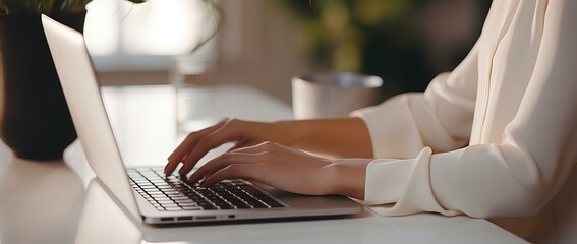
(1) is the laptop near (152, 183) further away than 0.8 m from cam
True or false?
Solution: True
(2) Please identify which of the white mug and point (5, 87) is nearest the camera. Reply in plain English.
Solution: Pretty sure it's point (5, 87).
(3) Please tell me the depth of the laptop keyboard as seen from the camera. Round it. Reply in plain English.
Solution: 1.3 m.
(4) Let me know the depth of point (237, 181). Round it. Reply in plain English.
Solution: Around 1.4 m.
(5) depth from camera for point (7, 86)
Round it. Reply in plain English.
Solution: I'd estimate 1.5 m.
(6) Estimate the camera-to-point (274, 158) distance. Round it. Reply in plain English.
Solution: Roughly 1.3 m.
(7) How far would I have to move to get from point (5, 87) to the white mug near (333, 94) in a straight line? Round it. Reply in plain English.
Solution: ~0.4 m
